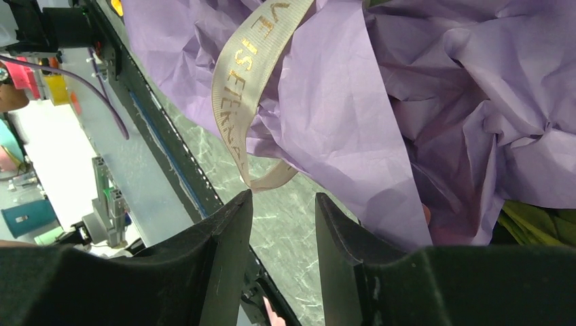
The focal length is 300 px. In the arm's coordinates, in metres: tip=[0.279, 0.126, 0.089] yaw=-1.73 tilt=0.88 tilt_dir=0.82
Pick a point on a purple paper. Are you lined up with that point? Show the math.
Purple paper: at (471, 59)
Going straight down, the gripper lands at: (372, 152)
Offset right in the image ≈ 0.062 m
Offset up in the image ≈ 0.069 m
Image right, in the arm's axes = (cos(yaw), sin(yaw)) = (cos(-1.73), sin(-1.73)) = (-0.159, -0.987)
Image up, in the arm's axes = (-sin(yaw), cos(yaw)) = (0.987, -0.159)
Move = offset right · image right + offset up · image up = 0.062 · (-0.159, -0.987) + 0.069 · (0.987, -0.159) = (0.058, -0.072) m
Goal = tip + move = (0.279, 0.126) + (0.058, -0.072) = (0.337, 0.054) m
Distance to move = √(0.058² + (-0.072)²) = 0.092 m
Lined up (within 0.02 m)? 0.092 ≥ 0.02, so no
